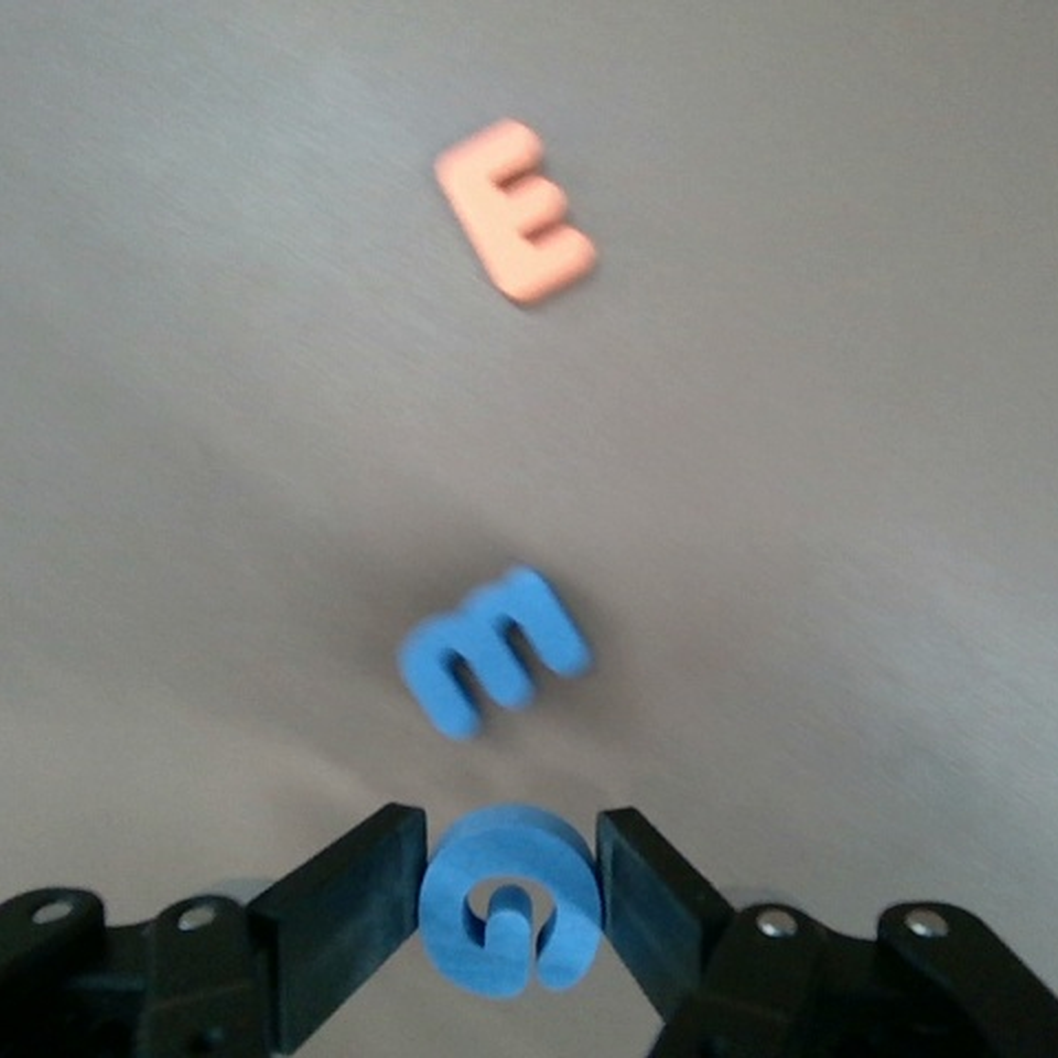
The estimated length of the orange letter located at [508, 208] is 3.4 centimeters.
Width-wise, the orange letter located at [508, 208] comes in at 2.1 centimeters.
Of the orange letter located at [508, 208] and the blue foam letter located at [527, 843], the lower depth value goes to the blue foam letter.
